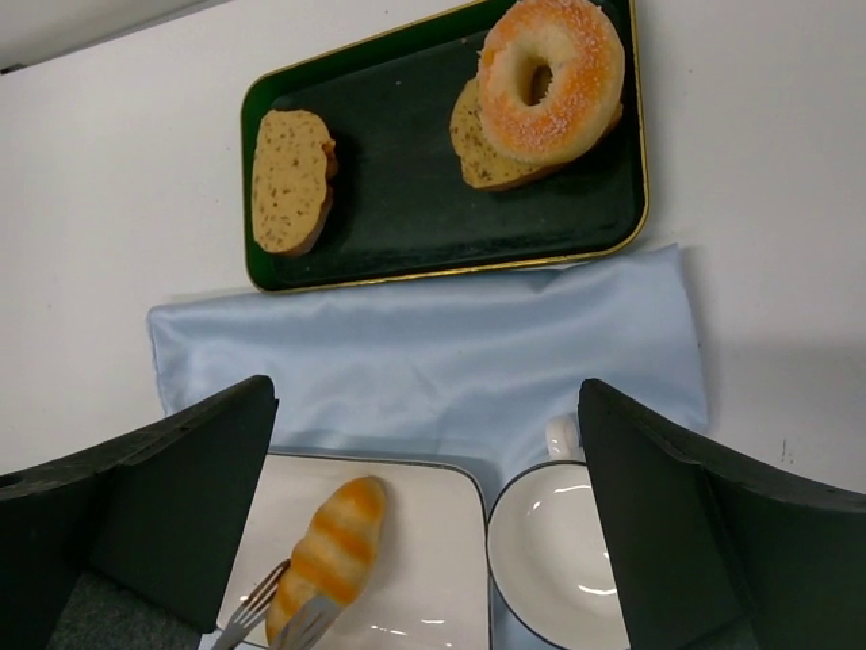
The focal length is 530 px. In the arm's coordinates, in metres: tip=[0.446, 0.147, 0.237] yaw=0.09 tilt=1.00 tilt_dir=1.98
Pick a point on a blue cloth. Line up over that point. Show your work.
Blue cloth: pixel (443, 369)
Where the gripper would land: (585, 369)
Offset right in the image ≈ -0.098 m
Offset up in the image ≈ -0.001 m
Image right, in the arm's axes = (cos(yaw), sin(yaw)) = (cos(0.09), sin(0.09)) = (0.996, 0.090)
Image up, in the arm's axes = (-sin(yaw), cos(yaw)) = (-0.090, 0.996)
Move = offset right × image right + offset up × image up = -0.098 × (0.996, 0.090) + (-0.001) × (-0.090, 0.996) = (-0.098, -0.010) m
Goal = tip + move = (0.446, 0.147) + (-0.098, -0.010) = (0.348, 0.137) m
Distance to move = √((-0.098)² + (-0.010)²) = 0.099 m
Lined up before moving (within 0.02 m)? 0.099 ≥ 0.02, so no
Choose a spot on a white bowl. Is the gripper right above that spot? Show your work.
White bowl: pixel (551, 572)
Where the gripper would land: (585, 369)
Offset right in the image ≈ -0.021 m
Offset up in the image ≈ -0.128 m
Image right, in the arm's axes = (cos(yaw), sin(yaw)) = (cos(0.09), sin(0.09)) = (0.996, 0.090)
Image up, in the arm's axes = (-sin(yaw), cos(yaw)) = (-0.090, 0.996)
Move = offset right × image right + offset up × image up = -0.021 × (0.996, 0.090) + (-0.128) × (-0.090, 0.996) = (-0.009, -0.129) m
Goal = tip + move = (0.446, 0.147) + (-0.009, -0.129) = (0.437, 0.018) m
Distance to move = √((-0.009)² + (-0.129)²) = 0.129 m
Lined up (within 0.02 m)? 0.129 ≥ 0.02, so no
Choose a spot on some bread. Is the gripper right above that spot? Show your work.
Bread: pixel (295, 161)
Where the gripper would land: (585, 369)
Offset right in the image ≈ -0.212 m
Offset up in the image ≈ 0.157 m
Image right, in the arm's axes = (cos(yaw), sin(yaw)) = (cos(0.09), sin(0.09)) = (0.996, 0.090)
Image up, in the arm's axes = (-sin(yaw), cos(yaw)) = (-0.090, 0.996)
Move = offset right × image right + offset up × image up = -0.212 × (0.996, 0.090) + 0.157 × (-0.090, 0.996) = (-0.225, 0.137) m
Goal = tip + move = (0.446, 0.147) + (-0.225, 0.137) = (0.221, 0.284) m
Distance to move = √((-0.225)² + 0.137²) = 0.263 m
Lined up (within 0.02 m)? 0.263 ≥ 0.02, so no
